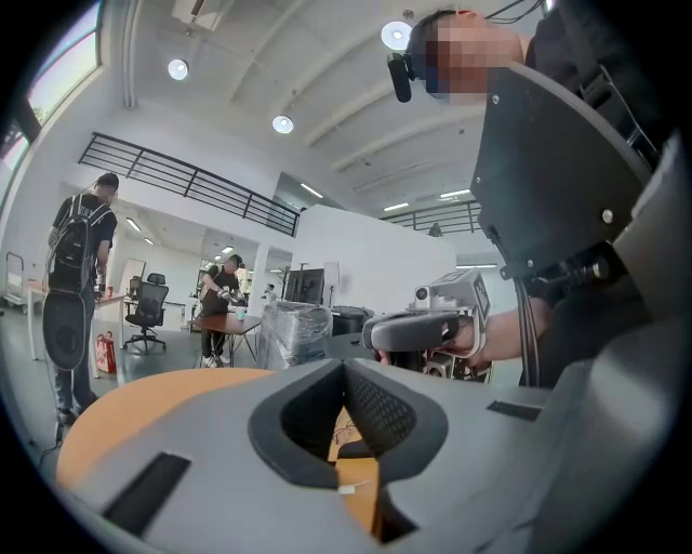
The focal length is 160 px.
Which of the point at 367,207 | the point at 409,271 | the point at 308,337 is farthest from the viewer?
the point at 367,207

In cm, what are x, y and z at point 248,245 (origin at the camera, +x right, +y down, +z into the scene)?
(-382.0, -110.1, 583.7)

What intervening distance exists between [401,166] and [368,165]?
1633 mm

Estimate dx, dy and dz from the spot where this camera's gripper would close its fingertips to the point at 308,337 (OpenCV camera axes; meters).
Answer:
(-0.444, 0.717, 1.746)

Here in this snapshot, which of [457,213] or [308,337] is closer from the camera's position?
[308,337]

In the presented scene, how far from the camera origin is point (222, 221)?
14.655ft

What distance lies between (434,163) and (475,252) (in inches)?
194.13

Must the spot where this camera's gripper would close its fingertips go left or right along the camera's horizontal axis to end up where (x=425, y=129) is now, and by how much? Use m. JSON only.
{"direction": "right", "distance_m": 3.038}

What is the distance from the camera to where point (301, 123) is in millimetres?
5137

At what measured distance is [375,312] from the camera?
358.0 centimetres

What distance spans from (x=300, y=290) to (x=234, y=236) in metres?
3.229

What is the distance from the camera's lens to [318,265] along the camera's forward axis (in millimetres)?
5161

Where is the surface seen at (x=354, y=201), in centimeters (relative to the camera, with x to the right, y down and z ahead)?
(53.3, -422.7, 920.0)

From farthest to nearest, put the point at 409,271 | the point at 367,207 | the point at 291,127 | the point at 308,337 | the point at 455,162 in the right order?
the point at 367,207 → the point at 455,162 → the point at 291,127 → the point at 409,271 → the point at 308,337

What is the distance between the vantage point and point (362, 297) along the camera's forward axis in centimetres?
389.5

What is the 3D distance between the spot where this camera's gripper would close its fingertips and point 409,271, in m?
3.445

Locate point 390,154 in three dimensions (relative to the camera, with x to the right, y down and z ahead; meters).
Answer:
(2.067, -5.376, 6.276)

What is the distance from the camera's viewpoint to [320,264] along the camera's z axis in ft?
16.770

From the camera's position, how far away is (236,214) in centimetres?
480.5

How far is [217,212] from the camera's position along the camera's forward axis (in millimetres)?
4355

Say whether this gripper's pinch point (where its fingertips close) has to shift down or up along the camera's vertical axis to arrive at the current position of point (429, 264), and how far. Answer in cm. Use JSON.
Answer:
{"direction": "up", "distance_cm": 22.2}

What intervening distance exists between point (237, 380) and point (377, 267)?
3.409 m

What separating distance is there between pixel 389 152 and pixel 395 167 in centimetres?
94.3

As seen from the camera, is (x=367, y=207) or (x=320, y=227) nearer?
(x=320, y=227)

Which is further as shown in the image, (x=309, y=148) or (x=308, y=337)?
(x=309, y=148)

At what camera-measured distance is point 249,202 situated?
513.2cm

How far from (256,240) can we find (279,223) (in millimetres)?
1304
